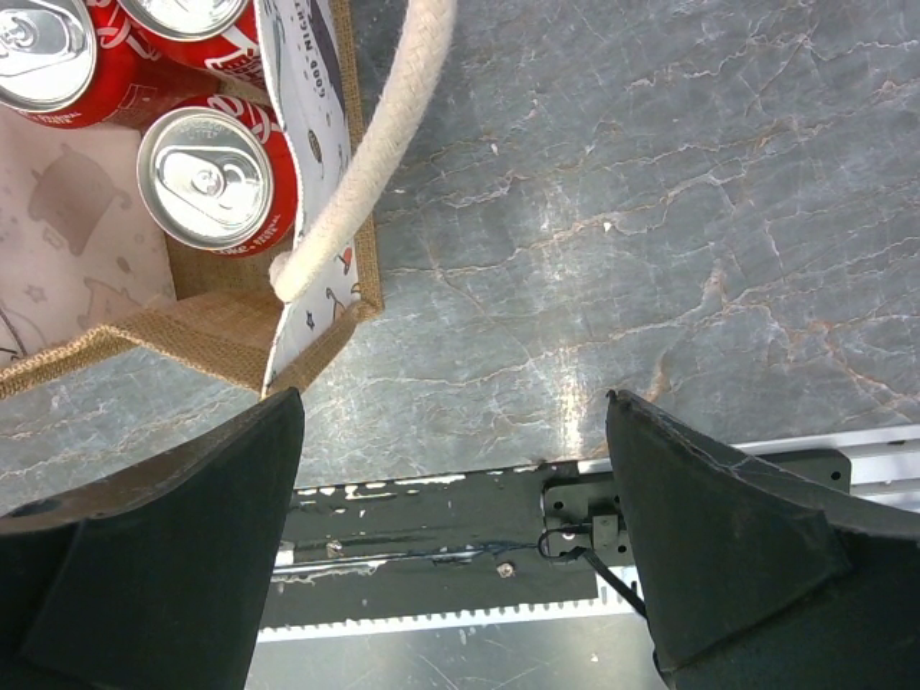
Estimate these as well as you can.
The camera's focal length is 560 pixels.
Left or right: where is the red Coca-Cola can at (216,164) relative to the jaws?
left

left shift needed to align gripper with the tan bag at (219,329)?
yes

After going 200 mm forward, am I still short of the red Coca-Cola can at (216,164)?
no

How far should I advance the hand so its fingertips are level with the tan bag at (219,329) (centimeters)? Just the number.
7.1

